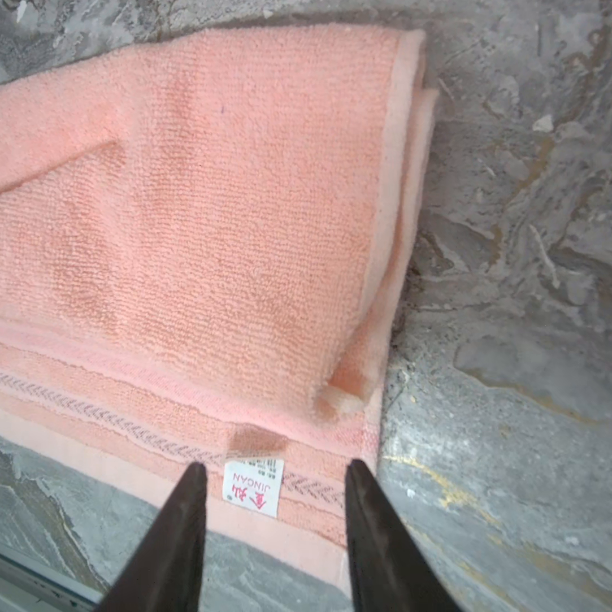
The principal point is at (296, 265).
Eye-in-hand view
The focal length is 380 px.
### With the camera at the origin and axes x forward, y left, z up, what are the coordinates of the white care label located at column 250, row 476 in inches?
7.1, 0.5, -3.7

